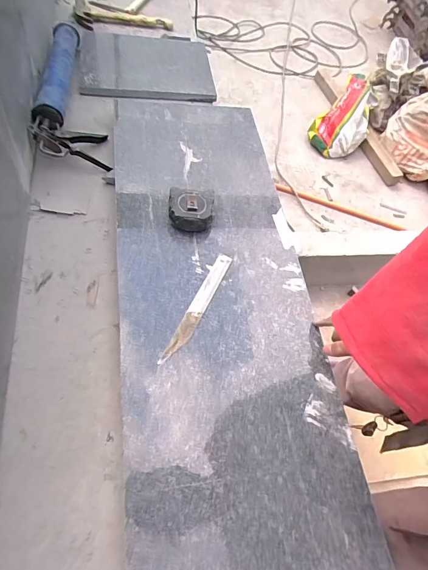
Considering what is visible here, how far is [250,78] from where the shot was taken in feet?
7.273

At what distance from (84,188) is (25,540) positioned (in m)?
0.597

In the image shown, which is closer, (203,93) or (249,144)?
(249,144)

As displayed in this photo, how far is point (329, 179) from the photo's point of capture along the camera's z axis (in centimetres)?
181.8

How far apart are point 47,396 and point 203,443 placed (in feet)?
0.784

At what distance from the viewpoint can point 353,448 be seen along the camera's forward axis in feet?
1.776

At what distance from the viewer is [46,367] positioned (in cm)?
56.9

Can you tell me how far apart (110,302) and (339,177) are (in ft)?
5.041

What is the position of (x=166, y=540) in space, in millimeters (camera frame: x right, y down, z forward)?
(-57, 308, 450)

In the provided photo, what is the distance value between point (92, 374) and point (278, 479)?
30.8 cm

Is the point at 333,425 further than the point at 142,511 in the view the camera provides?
Yes

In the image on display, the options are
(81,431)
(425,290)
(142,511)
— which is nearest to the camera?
(425,290)

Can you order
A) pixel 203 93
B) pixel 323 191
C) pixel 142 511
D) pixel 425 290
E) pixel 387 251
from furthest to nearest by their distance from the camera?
pixel 323 191
pixel 387 251
pixel 203 93
pixel 142 511
pixel 425 290

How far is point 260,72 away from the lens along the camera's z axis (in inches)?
89.85

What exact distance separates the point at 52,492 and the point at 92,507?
0.055 meters

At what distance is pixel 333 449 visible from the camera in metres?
0.538

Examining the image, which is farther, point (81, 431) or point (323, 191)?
point (323, 191)

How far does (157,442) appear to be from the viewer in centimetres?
50.3

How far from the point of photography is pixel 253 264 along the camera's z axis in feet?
2.234

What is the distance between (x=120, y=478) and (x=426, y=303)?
1.435 feet

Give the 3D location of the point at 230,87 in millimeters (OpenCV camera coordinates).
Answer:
(97, -1148, 2176)

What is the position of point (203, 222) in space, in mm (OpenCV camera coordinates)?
(-19, -114, 675)

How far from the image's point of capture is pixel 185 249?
674 millimetres
